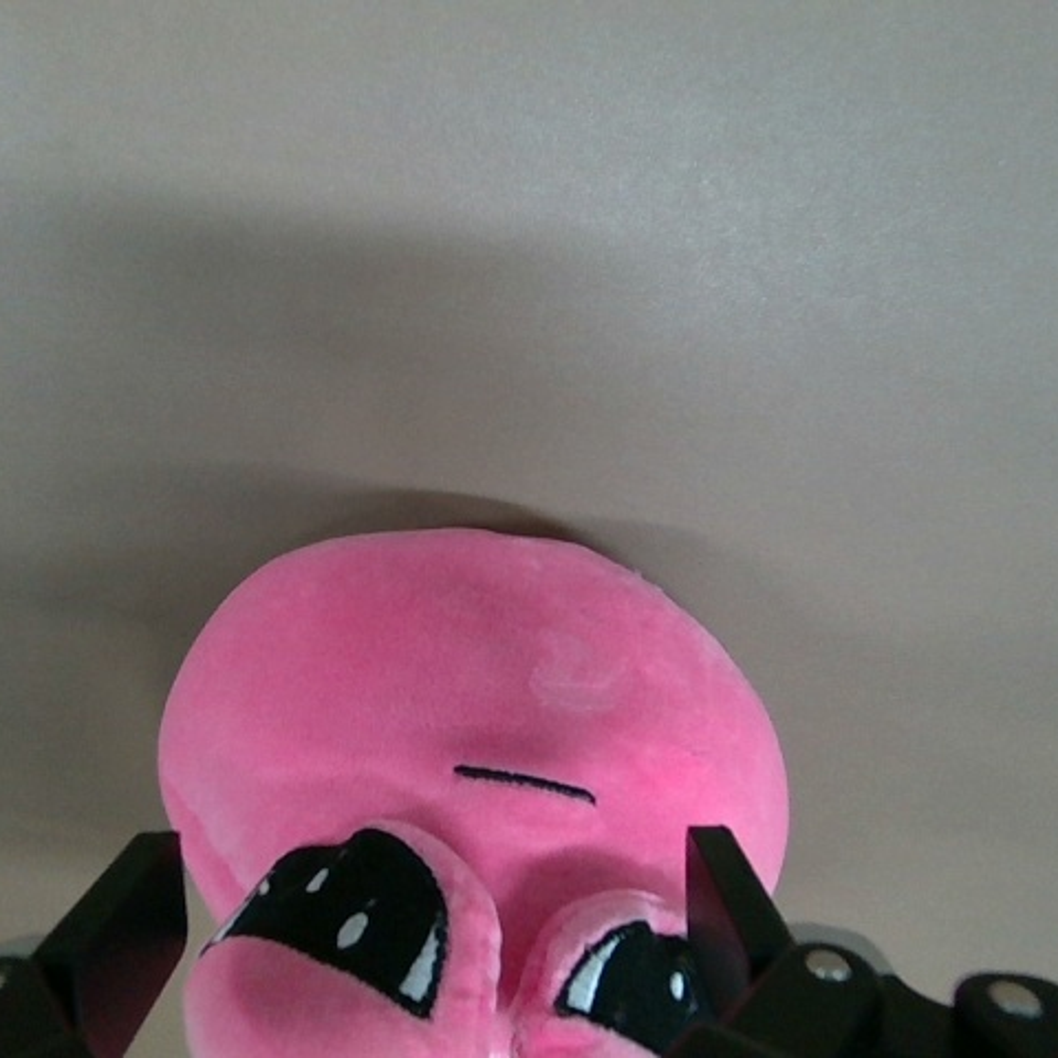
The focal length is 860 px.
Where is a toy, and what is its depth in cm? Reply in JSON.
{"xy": [446, 743], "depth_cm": 19.3}
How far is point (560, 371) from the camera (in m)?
0.278
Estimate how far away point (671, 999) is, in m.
0.159
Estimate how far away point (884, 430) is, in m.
0.281
